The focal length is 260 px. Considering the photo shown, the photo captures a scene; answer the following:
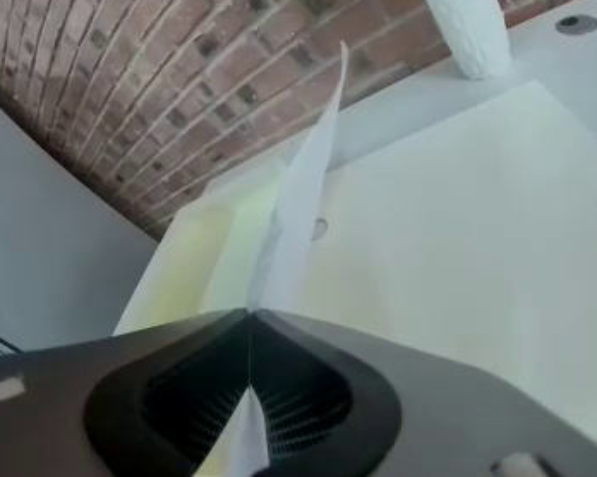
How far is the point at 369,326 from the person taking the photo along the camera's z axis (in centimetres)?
19.6

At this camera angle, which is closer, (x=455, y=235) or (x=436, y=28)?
(x=455, y=235)

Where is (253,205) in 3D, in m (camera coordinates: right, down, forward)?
(-0.067, -0.049, 0.379)

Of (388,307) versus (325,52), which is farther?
(325,52)

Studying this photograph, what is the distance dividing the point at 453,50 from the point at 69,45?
697mm

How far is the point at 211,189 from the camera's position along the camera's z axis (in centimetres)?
56.9

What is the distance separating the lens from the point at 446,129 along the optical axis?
9.60 inches

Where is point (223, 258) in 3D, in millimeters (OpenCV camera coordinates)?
(-106, 30, 363)

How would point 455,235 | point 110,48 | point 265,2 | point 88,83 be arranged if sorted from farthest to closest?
point 88,83
point 110,48
point 265,2
point 455,235

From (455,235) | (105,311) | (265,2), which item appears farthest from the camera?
(105,311)

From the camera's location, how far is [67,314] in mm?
528

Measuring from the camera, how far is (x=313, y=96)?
0.399 metres

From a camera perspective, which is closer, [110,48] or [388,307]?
[388,307]

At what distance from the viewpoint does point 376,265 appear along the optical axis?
22.1 centimetres

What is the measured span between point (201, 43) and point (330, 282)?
0.413m

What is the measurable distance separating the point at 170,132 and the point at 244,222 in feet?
1.031

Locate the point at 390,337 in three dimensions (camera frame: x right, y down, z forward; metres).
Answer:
(0.066, 0.071, 0.184)

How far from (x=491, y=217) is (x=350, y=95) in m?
0.310

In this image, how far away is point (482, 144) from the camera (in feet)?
0.690

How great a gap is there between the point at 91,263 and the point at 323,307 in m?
0.712

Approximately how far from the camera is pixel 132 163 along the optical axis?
599mm

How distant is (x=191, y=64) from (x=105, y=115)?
30.1 cm

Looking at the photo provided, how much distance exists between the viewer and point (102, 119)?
479 millimetres
